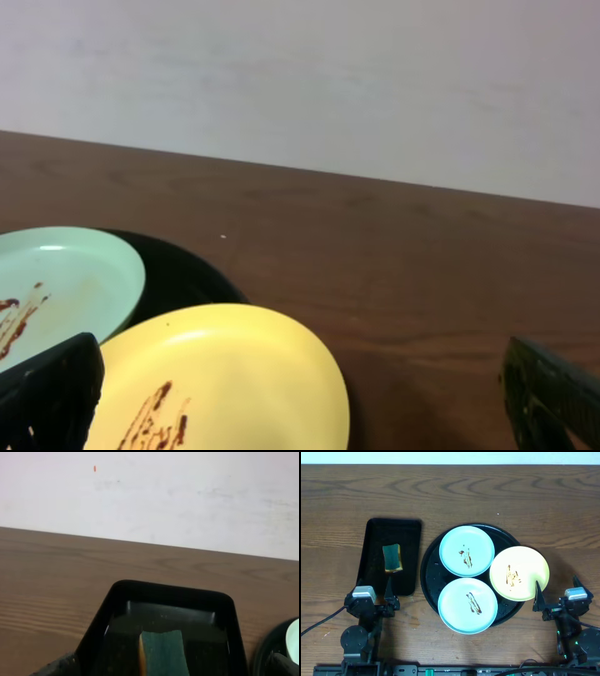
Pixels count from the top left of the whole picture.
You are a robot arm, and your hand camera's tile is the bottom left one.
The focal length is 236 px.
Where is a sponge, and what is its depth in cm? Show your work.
Pixel: (166, 668)
Edge pixels: (140, 671), (187, 669)
Size in pixels = sqrt((187 - 140)**2 + (671 - 669)**2) = 47 px
True size ~ 5.1 cm
Depth = focal length * true size / size in pixels = 236 * 5.1 / 47 = 25.6 cm
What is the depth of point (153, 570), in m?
0.491
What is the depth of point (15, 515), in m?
0.580
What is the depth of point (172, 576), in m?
0.476
